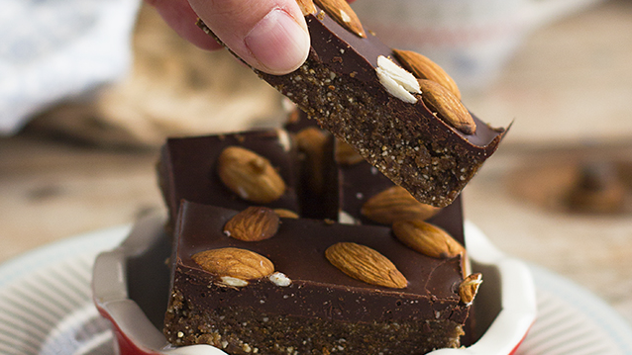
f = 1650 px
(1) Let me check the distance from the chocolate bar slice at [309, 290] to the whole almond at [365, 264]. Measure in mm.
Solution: 18 mm
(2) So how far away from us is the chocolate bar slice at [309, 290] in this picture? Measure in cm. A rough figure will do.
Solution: 44 cm
